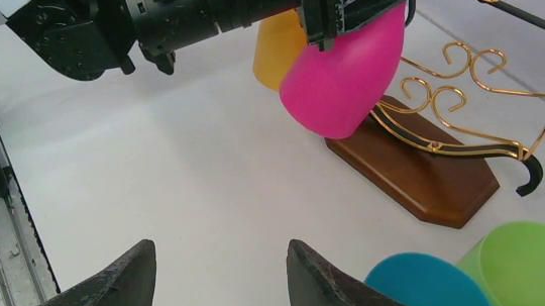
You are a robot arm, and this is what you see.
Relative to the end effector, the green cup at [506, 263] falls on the right.
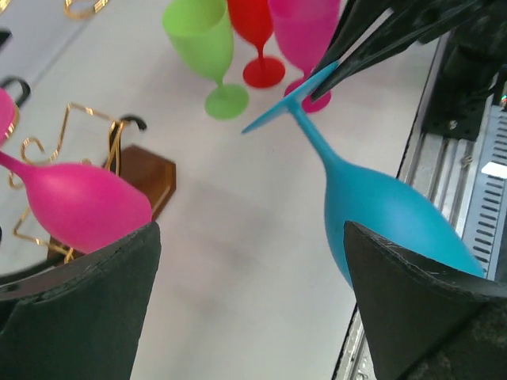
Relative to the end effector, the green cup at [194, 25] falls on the left.
